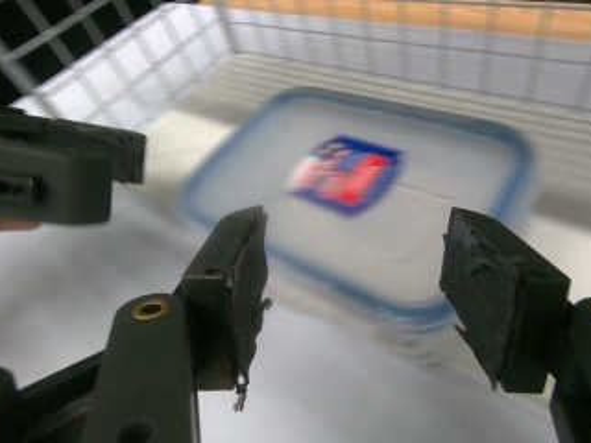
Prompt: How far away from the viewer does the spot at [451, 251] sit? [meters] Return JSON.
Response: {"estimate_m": 0.103}

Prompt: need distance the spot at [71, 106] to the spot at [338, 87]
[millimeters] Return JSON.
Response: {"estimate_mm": 273}

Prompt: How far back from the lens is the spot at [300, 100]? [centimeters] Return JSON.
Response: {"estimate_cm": 27.9}

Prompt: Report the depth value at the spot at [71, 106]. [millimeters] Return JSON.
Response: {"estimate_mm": 395}

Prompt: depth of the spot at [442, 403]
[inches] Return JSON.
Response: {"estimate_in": 6.0}

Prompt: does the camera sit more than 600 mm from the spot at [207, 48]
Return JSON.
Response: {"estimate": false}

